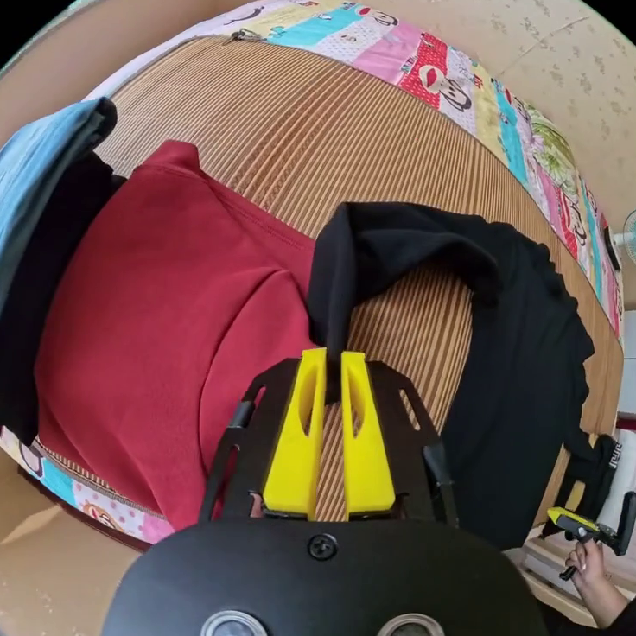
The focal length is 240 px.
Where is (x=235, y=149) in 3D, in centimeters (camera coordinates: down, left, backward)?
(-22.8, 11.0, -27.8)

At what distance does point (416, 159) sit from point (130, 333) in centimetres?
46.4

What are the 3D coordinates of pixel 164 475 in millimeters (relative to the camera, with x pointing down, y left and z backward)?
(130, 138, -158)

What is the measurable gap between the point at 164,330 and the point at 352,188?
283 millimetres

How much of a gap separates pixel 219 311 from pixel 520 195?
70.6 centimetres

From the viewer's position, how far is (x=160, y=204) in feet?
0.646

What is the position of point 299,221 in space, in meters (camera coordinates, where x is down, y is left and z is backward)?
(-0.116, 0.023, -0.285)

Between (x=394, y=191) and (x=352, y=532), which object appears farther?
(x=394, y=191)

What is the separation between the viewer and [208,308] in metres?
0.205

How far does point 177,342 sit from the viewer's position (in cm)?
19.0

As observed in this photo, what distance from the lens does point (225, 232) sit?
230mm

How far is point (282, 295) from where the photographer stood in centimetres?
22.7

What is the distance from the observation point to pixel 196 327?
19.7cm

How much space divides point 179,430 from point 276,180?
29.7cm

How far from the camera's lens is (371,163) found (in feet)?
1.067

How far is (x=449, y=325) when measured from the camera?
317 millimetres

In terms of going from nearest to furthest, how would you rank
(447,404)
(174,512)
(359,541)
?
1. (359,541)
2. (174,512)
3. (447,404)

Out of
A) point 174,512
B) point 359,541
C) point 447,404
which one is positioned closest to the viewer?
point 359,541

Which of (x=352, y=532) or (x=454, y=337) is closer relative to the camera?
(x=352, y=532)

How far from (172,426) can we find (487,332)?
422 mm

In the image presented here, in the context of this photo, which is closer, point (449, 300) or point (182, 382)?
point (182, 382)

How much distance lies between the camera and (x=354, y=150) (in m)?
0.323

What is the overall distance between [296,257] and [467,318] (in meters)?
0.264
